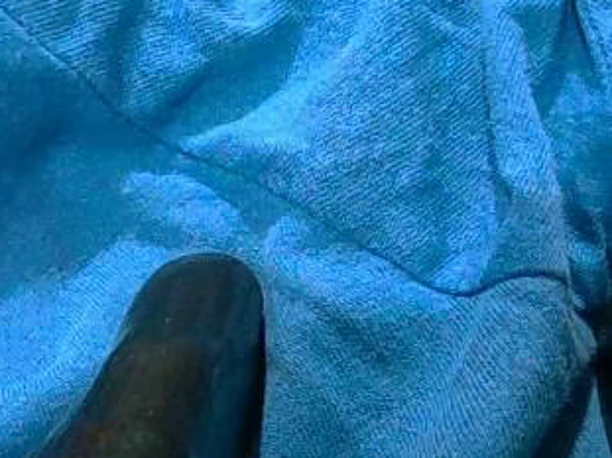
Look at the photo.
> If you stretched a string from the point at (103, 282) straight to the blue garment near (329, 126), how long would it be (mm)?
~37 mm
> Which is farther from the spot the photo was taken from, the point at (410, 223) or the point at (117, 378)?
My answer is the point at (410, 223).
> Please report the distance between the lens and the blue garment near (329, 126). Use mm.
Approximately 106 mm.
> Which is further off, the point at (197, 425) or the point at (54, 382)?
The point at (54, 382) is further.
> Can you measure the point at (591, 67) to the point at (197, 425) (mm)?
approx 68 mm
> Camera-to-point at (591, 67) range (mm)?
Roughly 102 mm.
